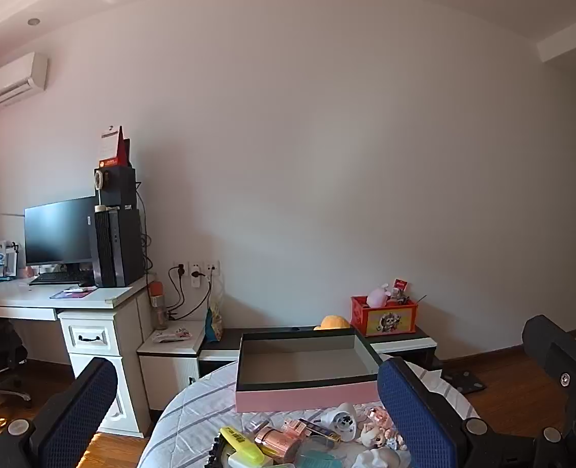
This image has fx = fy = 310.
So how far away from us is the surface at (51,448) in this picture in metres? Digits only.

0.05

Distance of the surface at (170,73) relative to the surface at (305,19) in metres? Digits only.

0.90

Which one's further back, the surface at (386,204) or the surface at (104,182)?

surface at (386,204)

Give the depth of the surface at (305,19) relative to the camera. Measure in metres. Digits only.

1.65

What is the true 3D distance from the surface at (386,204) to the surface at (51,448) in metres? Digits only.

1.80

